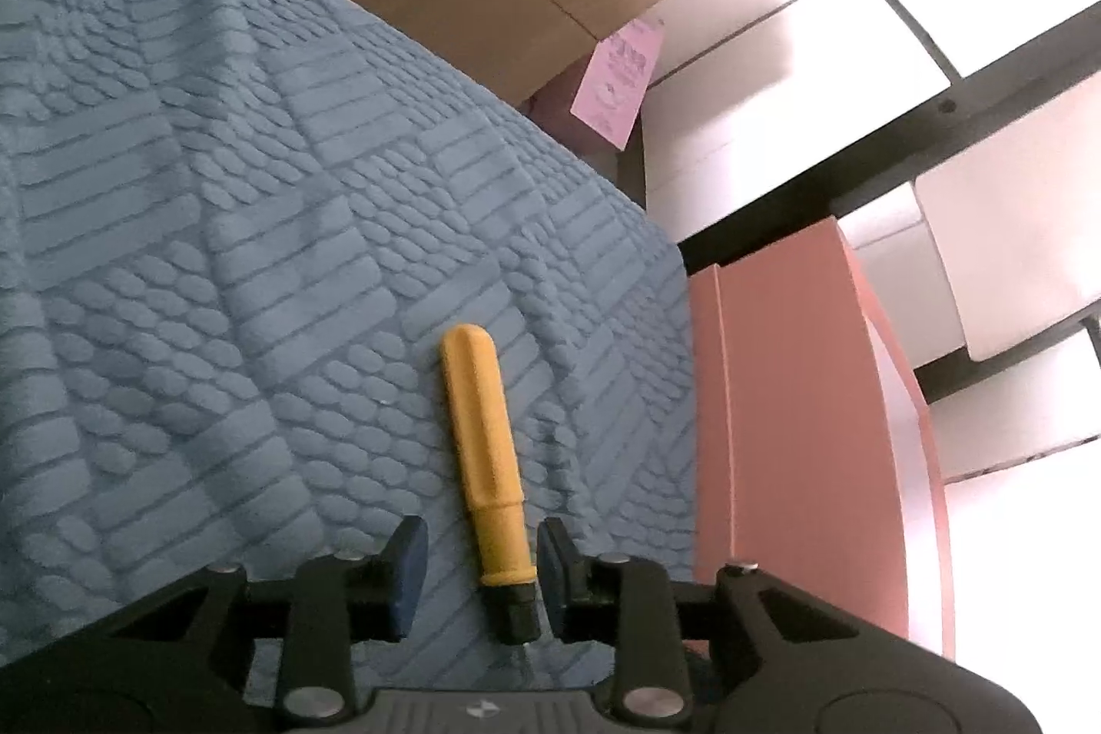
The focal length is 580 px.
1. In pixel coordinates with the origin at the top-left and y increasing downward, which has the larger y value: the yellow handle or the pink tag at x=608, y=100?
The yellow handle.
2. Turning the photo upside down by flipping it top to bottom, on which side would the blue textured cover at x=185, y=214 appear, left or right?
Left.
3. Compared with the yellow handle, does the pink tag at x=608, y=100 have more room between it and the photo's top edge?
No.
